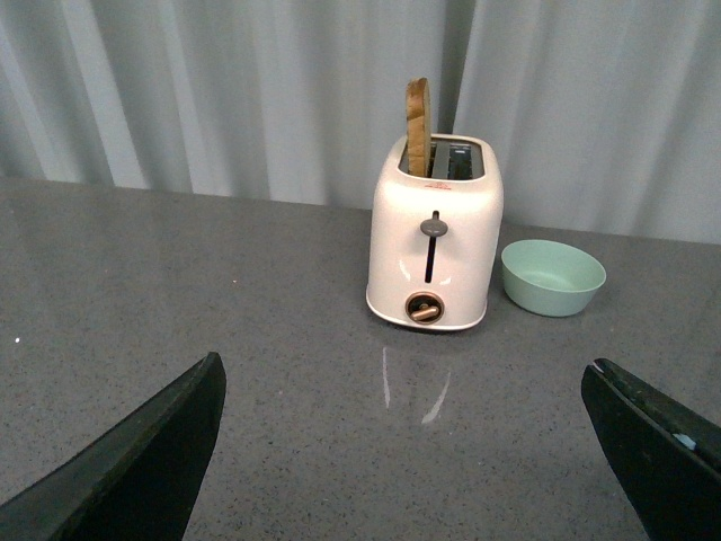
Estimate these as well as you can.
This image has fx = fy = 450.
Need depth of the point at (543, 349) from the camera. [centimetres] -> 47.4 cm.
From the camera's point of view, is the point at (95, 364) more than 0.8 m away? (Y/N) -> N.
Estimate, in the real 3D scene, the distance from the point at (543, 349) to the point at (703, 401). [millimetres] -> 146 mm.
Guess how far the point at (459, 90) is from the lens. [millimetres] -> 645 mm.
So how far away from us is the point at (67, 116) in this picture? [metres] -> 0.785 m.
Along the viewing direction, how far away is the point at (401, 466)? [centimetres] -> 35.2 cm.
